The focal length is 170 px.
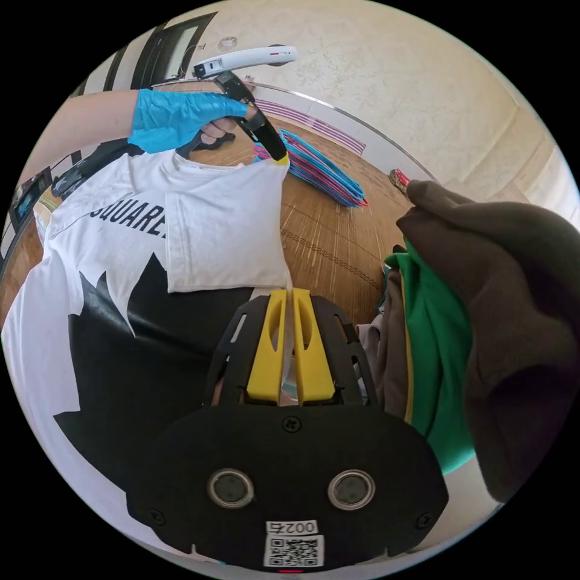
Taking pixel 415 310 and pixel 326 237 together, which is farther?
pixel 326 237

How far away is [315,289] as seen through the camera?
0.244m

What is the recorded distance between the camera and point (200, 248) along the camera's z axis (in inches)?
7.44

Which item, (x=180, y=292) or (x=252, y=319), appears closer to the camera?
(x=252, y=319)

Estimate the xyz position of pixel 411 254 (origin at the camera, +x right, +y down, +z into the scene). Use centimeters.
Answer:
(13.9, -4.5, 16.5)

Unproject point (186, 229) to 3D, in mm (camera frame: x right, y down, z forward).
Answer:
(-142, -87, 194)

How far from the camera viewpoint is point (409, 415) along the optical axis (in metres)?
0.096

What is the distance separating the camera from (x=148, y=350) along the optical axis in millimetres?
122

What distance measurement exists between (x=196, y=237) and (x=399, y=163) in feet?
6.544

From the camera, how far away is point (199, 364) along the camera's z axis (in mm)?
138

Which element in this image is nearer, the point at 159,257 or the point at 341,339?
the point at 341,339

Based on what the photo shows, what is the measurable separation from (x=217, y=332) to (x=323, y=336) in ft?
0.376

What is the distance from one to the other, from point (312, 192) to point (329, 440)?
486 mm

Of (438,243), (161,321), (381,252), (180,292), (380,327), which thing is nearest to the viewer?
(438,243)

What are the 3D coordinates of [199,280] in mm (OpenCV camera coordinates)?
(-102, -15, 170)

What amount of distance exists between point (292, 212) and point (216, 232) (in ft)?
0.562

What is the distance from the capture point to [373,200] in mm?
604

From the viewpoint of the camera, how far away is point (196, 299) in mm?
161

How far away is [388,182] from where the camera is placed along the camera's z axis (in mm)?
1105

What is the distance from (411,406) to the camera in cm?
9.8

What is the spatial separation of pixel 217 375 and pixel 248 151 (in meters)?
0.609

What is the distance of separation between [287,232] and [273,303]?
0.696 feet

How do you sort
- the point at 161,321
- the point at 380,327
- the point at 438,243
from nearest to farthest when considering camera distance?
the point at 438,243 < the point at 161,321 < the point at 380,327
